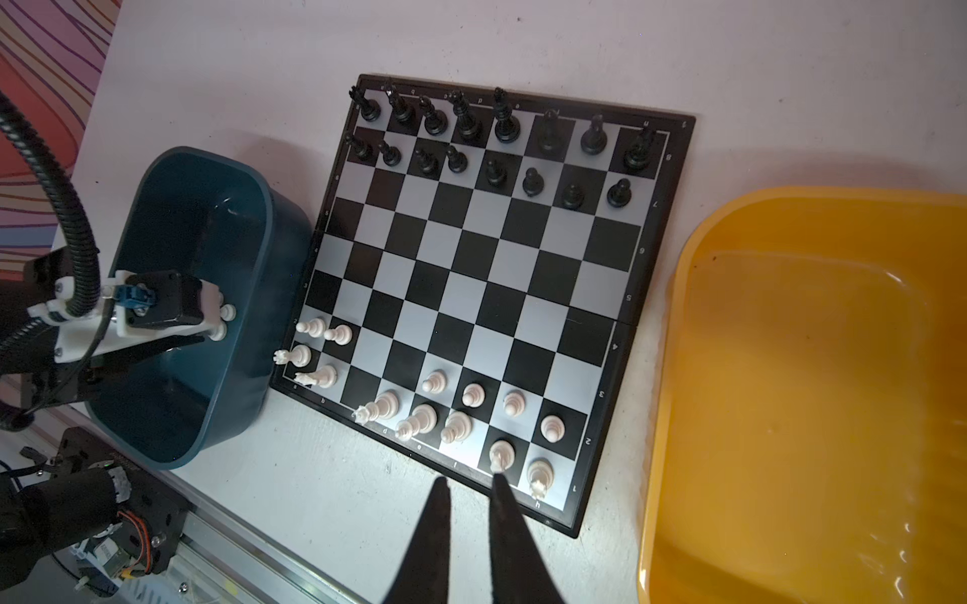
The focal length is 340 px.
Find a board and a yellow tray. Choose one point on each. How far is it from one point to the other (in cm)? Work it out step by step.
Board: pixel (471, 271), depth ≈ 26.7 cm
Yellow tray: pixel (784, 366), depth ≈ 21.7 cm
Offset across the image ≈ 21.0 cm
Depth offset = 26.7 - 21.7 = 5.0 cm
Straight-line distance = sqrt(offset across the image^2 + depth offset^2) = sqrt(21.0^2 + 5.0^2) = 21.6 cm
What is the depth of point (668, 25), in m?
0.259
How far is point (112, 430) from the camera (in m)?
0.296
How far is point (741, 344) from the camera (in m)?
0.225
